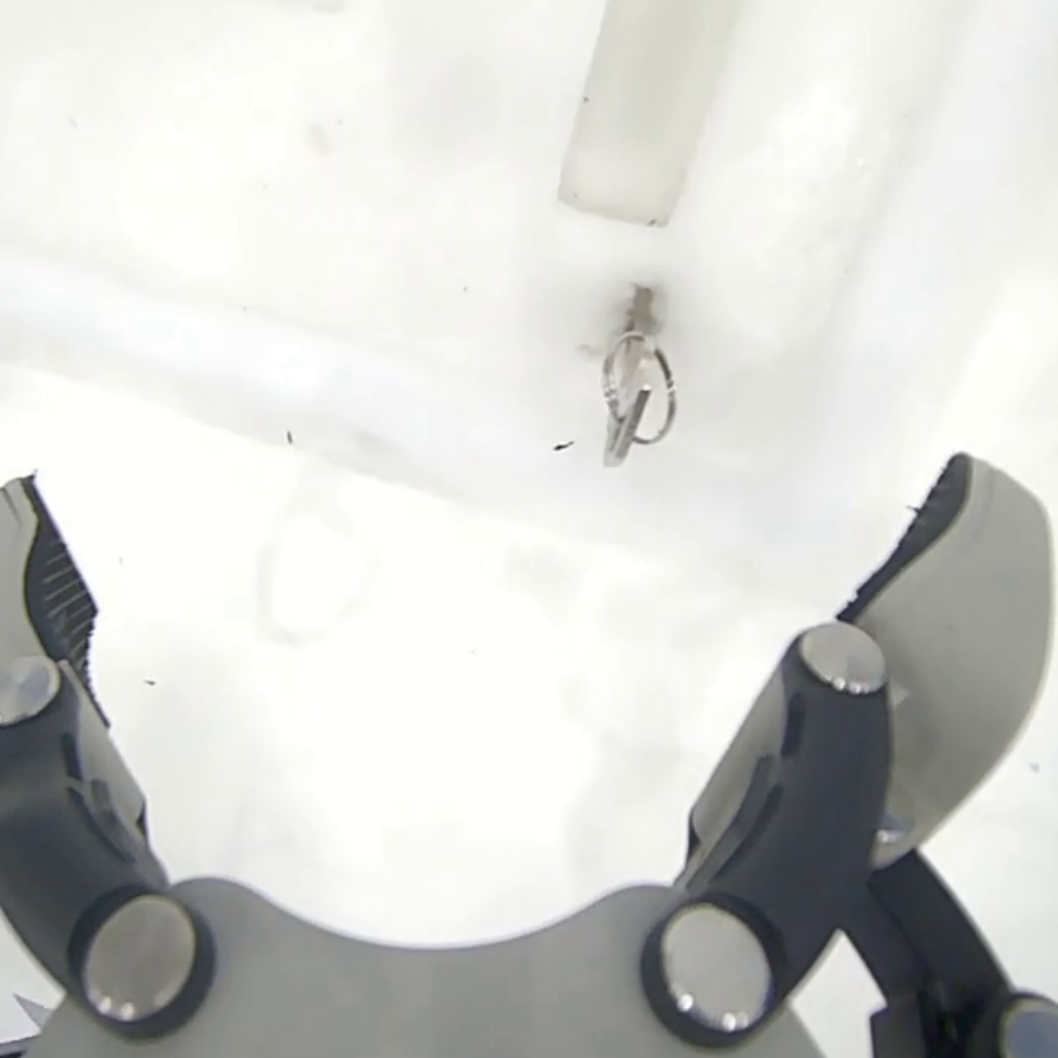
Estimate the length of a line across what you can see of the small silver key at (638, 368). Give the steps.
Real span ≈ 3.2 cm
Edge pixels: (637, 285), (640, 444)
Apparent span = sqrt((640 - 637)^2 + (444 - 285)^2) = 159 px
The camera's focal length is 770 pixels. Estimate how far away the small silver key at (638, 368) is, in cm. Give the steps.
Depth = focal length * real span / apparent span = 770 * 3.2 / 159 = 15.5 cm
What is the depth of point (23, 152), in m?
0.163
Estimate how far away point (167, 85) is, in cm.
15.5
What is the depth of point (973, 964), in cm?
7.4
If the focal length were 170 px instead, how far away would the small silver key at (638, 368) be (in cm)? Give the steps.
Depth = focal length * real span / apparent span = 170 * 3.2 / 159 = 3.4 cm
